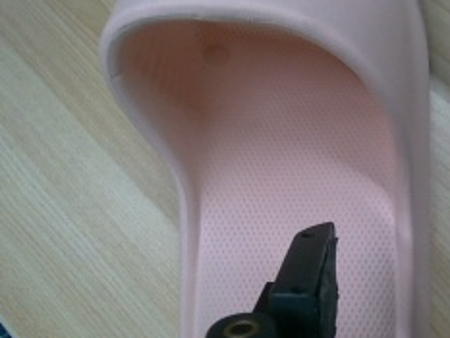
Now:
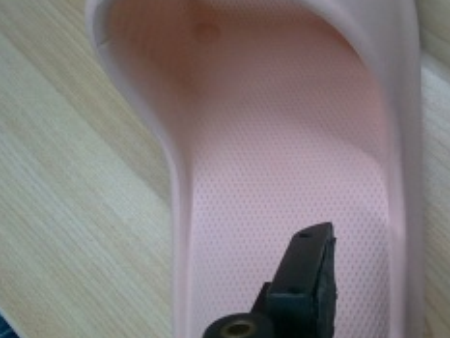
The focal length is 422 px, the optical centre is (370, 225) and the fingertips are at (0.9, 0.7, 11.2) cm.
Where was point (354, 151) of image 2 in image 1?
[361, 177]
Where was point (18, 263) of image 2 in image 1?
[24, 280]
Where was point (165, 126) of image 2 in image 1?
[174, 151]
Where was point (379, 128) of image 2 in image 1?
[387, 155]
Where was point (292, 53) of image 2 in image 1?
[301, 78]
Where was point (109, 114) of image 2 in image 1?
[117, 132]
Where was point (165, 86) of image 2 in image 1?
[175, 112]
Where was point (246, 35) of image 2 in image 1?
[255, 59]
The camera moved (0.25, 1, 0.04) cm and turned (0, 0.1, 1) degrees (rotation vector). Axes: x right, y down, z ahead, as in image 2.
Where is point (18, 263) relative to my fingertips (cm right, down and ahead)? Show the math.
In image 1: (24, 280)
Lens distortion: small
With the camera's turn undone = (24, 280) rotated by (0, -0.1, -1) degrees = (24, 286)
Parallax in y = 286 - 263 = 23 px
Pixels from centre = 286 - 225 = 61 px
Depth = (focal length × move down - pixels from centre × move ahead) / parallax = (422 × 1 - 61 × 0.04) / 23 = (422 - 2.44) / 23 = 419.56 / 23 = 18.2 cm
Right of the camera ≈ -15.4 cm
Down from the camera ≈ 1.7 cm
Offset = (right, down, depth) - fingertips = (-15.4, 1.7, 18.2) - (0.9, 0.7, 11.2) = (-16.3, 1.0, 7.0) cm
Would the fingertips close on that exact spot? no
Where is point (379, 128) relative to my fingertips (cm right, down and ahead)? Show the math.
In image 1: (387, 155)
Lens distortion: small
With the camera's turn undone = (387, 155) rotated by (0, -0.1, -1) degrees = (385, 155)
Parallax in y = 155 - 128 = 27 px
Pixels from centre = 155 - 225 = -70 px
Depth = (focal length × move down - pixels from centre × move ahead) / parallax = (422 × 1 - (-70) × 0.04) / 27 = (422 - (-2.8)) / 27 = 424.8 / 27 = 15.7 cm
Right of the camera = (x - centre x) × depth / focal length = (379 - 370) × 15.7 / 422 = 0.3 cm
Down from the camera = (y - centre y) × depth / focal length = (128 - 225) × 15.7 / 422 = -3.6 cm
Offset = (right, down, depth) - fingertips = (0.3, -3.6, 15.7) - (0.9, 0.7, 11.2) = (-0.6, -4.3, 4.5) cm
Would the fingertips close on that exact spot? no
